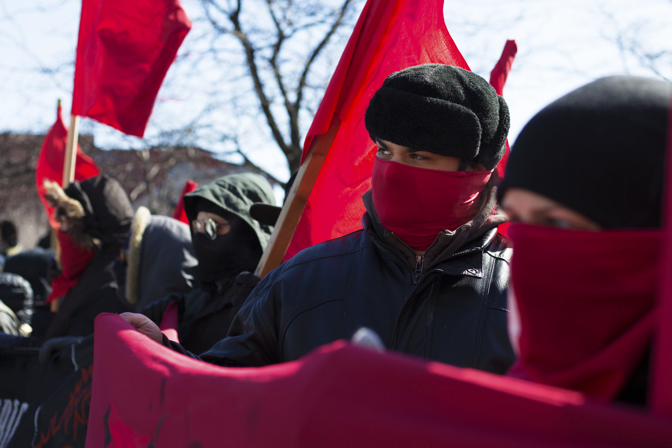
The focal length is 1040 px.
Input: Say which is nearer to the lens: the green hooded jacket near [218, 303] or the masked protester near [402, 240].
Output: the masked protester
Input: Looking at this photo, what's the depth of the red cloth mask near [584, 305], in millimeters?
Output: about 1077 mm
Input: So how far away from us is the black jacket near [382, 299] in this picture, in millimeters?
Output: about 1589 mm
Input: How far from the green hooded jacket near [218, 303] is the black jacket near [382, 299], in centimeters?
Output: about 73.8 cm
